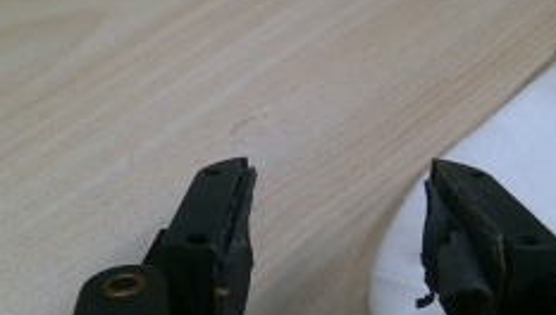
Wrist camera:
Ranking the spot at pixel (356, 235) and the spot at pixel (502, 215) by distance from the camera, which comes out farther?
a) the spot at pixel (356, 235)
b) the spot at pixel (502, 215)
a

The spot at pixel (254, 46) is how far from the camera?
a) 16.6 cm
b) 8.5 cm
a

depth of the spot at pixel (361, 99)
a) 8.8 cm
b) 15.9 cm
b

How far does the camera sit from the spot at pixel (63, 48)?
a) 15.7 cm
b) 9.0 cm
a

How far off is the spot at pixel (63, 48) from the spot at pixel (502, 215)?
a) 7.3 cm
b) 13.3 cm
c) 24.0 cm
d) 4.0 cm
b

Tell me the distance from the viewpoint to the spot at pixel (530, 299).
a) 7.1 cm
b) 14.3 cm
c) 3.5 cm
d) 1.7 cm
a

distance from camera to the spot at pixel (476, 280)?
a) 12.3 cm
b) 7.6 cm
b

